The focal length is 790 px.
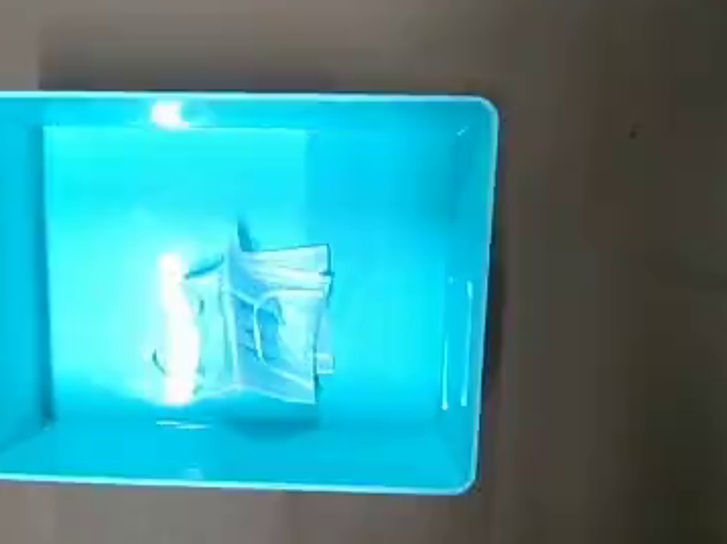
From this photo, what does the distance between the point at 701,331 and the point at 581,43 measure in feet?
0.728

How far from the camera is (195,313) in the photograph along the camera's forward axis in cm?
57.2

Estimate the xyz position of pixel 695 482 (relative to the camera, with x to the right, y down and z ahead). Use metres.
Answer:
(0.248, 0.158, 0.600)

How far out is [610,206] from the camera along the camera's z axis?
579 mm

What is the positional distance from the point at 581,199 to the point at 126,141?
325 mm

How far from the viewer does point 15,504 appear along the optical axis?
1.887 feet

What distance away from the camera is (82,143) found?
55.9 centimetres

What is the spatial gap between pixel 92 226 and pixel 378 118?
22.0cm

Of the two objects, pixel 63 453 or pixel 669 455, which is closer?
pixel 63 453

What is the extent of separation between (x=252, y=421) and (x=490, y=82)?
296 millimetres

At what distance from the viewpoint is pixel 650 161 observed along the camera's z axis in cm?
57.8

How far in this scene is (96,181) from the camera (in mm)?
561

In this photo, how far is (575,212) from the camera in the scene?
578mm

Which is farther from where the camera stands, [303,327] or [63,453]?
[303,327]

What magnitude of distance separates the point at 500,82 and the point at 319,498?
328 mm

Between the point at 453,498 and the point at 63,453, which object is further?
the point at 453,498

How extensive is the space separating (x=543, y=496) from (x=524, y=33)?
13.14 inches

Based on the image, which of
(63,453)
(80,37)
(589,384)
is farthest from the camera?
(589,384)

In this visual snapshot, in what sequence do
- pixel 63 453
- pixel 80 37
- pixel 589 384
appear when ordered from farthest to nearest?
1. pixel 589 384
2. pixel 80 37
3. pixel 63 453

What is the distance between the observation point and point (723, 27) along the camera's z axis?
57.3 centimetres

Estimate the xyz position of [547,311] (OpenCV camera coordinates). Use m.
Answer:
(0.132, 0.030, 0.584)

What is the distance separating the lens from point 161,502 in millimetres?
581

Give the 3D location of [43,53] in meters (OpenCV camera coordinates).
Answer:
(-0.225, -0.154, 0.549)
